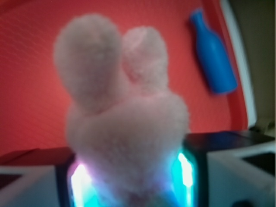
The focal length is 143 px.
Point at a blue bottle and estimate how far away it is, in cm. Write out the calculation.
Position in the image: (213, 54)
Edges: (196, 10), (225, 94)
Apparent span = √((225 - 196)² + (94 - 10)²) = 89 px
True span ≈ 12.1 cm
Distance = focal length × true span / apparent span = 143 × 12.1 / 89 = 19.4 cm
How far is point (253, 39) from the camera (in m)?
0.204
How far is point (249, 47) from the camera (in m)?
0.208
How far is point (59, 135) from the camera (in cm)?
17.6
